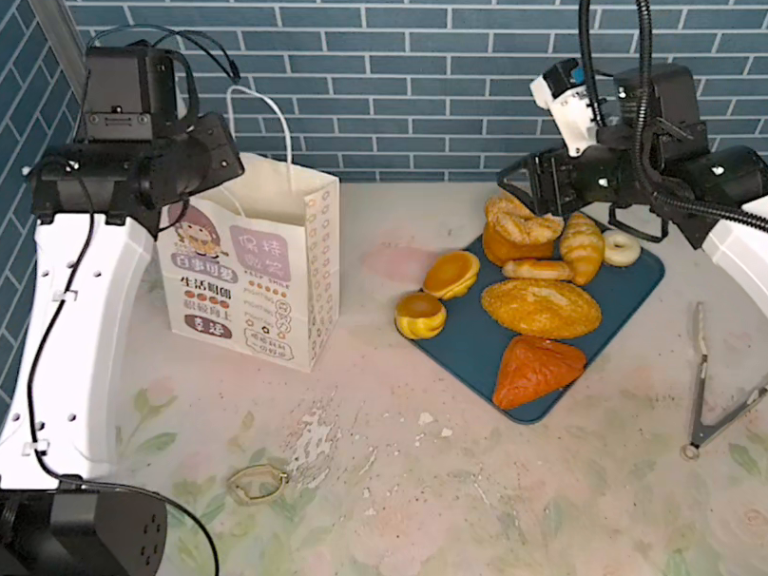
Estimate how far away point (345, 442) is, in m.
0.938
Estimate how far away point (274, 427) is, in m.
0.949
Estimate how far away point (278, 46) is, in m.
1.073
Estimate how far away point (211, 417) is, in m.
0.965
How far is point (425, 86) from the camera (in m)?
1.126
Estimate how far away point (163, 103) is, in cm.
56.7
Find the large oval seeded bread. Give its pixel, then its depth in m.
(512, 307), 1.019 m
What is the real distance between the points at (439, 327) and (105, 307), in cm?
58.3
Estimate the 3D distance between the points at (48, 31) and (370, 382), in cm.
69.2
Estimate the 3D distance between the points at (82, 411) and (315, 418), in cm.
54.3
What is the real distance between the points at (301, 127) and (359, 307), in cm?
33.9
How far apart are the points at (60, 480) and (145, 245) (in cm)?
16.4
